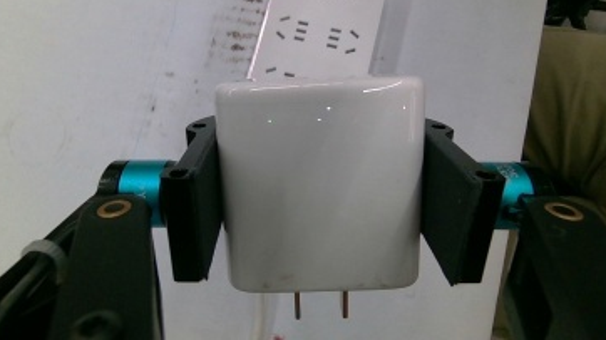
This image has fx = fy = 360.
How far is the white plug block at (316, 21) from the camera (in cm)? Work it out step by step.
Physical span ≈ 8.4 cm
Edge pixels: (267, 10), (375, 34)
Apparent span = √((375 − 267)² + (34 − 10)²) = 111 px
Depth = focal length × physical span / apparent span = 360 × 8.4 / 111 = 27.2 cm
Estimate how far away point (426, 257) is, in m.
0.271
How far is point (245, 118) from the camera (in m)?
0.074
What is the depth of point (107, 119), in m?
0.300
